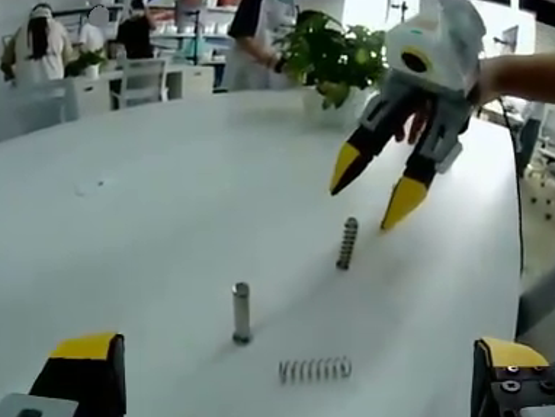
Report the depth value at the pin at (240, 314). roughly 20.9 centimeters
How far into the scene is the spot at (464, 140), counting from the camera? roughly 88.7 centimeters
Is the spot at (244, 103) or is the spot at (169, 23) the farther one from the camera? the spot at (169, 23)
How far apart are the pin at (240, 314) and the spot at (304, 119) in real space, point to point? roughly 76.3 centimeters
